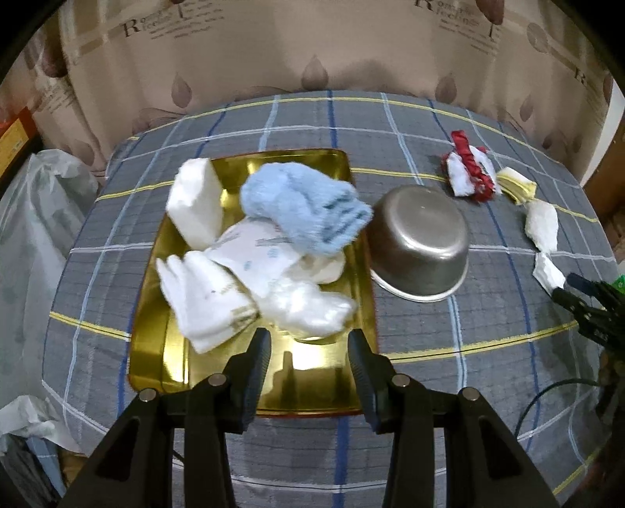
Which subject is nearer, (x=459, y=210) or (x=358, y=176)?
(x=459, y=210)

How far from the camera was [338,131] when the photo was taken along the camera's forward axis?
1.051 feet

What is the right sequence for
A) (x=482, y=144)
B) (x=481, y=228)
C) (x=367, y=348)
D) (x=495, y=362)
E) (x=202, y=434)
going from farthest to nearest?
(x=482, y=144), (x=481, y=228), (x=495, y=362), (x=367, y=348), (x=202, y=434)

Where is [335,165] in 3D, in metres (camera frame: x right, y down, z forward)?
(0.029, -0.109, 0.234)

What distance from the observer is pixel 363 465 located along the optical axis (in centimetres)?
13.2

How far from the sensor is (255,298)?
0.565 feet

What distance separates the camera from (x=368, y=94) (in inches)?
14.48

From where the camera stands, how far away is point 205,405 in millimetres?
62

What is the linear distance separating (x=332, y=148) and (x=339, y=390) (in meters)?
0.29

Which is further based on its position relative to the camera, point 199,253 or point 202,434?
point 199,253

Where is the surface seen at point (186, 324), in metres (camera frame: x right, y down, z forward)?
(-0.082, 0.037, 0.145)

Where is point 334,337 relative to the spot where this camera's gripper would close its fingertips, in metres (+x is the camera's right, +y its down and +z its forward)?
(0.021, 0.019, 0.053)

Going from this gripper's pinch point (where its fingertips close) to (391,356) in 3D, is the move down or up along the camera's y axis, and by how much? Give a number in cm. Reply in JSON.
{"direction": "down", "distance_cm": 3.5}

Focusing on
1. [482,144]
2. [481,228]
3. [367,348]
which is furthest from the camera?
[482,144]

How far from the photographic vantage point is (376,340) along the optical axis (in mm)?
134

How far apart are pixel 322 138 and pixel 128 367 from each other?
0.35m

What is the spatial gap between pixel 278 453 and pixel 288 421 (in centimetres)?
2.9

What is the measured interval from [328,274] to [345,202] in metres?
0.06

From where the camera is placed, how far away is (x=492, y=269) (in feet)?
0.67

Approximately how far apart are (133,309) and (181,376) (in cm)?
9.4

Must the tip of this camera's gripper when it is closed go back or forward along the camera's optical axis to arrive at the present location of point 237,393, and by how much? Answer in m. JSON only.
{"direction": "back", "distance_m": 0.059}

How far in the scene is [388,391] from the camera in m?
0.07

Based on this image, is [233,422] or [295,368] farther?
[295,368]

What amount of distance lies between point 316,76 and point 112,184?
43.3cm

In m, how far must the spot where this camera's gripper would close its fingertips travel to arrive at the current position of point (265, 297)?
0.05

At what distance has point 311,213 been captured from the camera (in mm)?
145

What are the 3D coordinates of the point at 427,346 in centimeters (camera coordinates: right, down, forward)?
(10.0, 6.5, 17.6)
